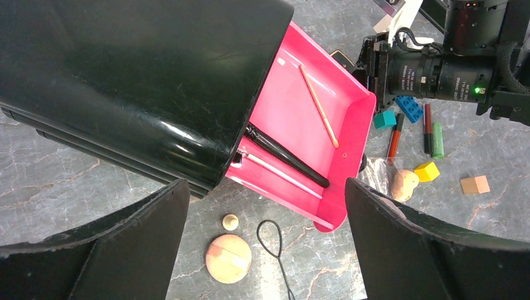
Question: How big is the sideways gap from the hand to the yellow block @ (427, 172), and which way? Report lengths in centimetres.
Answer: Right: 28 cm.

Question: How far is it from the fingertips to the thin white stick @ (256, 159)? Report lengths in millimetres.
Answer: About 112 mm.

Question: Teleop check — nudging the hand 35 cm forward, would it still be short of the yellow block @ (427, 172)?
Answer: No.

